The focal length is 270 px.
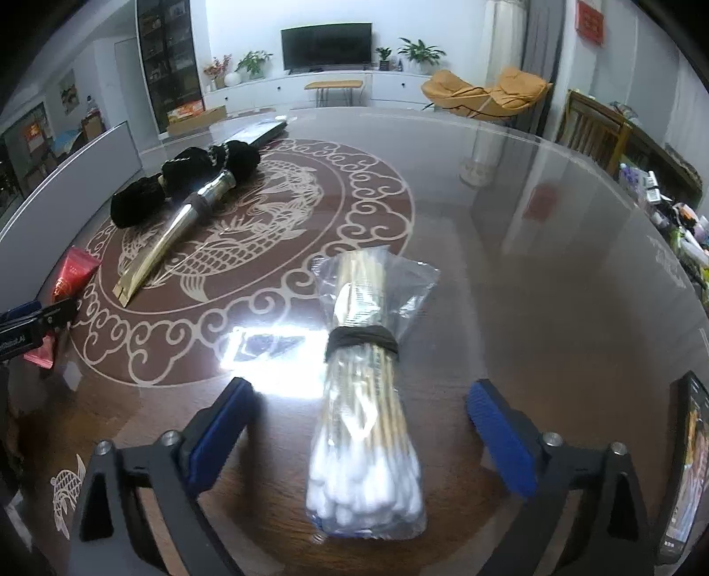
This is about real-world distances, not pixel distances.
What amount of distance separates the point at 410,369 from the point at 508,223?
0.148 m

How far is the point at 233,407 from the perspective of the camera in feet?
0.283

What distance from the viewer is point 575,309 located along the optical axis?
13.5 centimetres

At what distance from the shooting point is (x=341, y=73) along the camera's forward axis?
1748 millimetres

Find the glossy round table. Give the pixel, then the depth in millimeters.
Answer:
[532, 244], 171 millimeters

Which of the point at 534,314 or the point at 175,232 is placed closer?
the point at 534,314

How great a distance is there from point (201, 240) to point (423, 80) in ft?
8.371

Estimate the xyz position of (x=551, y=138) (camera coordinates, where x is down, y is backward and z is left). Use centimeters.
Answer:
(-127.2, -139.7, -147.1)

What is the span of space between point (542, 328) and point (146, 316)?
235 millimetres

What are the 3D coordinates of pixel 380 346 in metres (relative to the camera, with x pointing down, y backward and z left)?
(0.014, -0.095, -0.008)

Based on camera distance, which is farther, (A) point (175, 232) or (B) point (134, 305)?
(A) point (175, 232)

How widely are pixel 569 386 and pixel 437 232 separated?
0.126 metres

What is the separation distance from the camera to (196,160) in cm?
17.3

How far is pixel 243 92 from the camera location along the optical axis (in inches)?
74.04

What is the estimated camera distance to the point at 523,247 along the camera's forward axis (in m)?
0.167

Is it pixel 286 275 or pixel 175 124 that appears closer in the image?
pixel 286 275

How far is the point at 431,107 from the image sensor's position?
1.767 meters

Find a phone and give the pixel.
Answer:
[685, 470]

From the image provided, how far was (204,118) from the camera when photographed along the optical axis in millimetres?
1864
